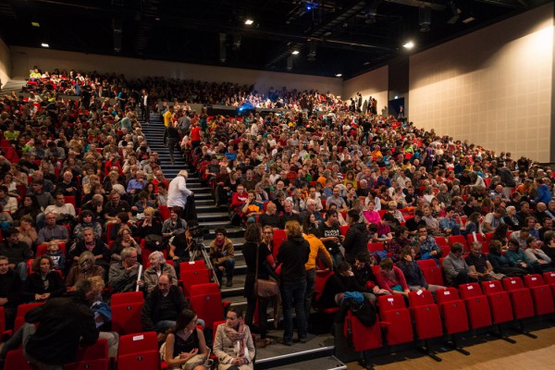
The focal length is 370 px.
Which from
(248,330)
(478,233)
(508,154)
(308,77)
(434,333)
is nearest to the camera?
(248,330)

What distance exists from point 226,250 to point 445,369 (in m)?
2.95

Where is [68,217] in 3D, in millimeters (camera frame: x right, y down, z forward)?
(-3066, 483, 5473)

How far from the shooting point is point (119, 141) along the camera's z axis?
31.5ft

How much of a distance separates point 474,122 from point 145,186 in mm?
13470

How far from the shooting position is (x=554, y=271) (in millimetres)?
6016

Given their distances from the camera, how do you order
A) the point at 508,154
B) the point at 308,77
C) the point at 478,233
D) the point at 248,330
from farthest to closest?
1. the point at 308,77
2. the point at 508,154
3. the point at 478,233
4. the point at 248,330

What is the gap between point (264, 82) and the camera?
22547mm

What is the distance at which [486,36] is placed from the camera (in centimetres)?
1438

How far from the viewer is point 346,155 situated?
437 inches

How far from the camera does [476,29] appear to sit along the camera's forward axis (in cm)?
1473

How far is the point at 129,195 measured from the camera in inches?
259

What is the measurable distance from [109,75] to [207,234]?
15.9m

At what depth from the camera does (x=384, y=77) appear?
20344mm

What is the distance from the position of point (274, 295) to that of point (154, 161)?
211 inches

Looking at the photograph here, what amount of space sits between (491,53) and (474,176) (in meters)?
7.33

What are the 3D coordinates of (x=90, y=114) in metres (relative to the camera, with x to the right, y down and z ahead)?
(-6.05, -2.28, 12.02)

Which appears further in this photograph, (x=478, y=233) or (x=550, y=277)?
(x=478, y=233)

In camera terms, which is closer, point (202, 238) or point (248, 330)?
point (248, 330)

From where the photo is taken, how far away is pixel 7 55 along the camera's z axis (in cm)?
1722

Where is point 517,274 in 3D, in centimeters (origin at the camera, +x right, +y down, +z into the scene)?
(374, 139, 579)

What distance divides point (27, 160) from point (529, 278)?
29.5 ft

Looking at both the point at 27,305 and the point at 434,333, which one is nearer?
the point at 27,305
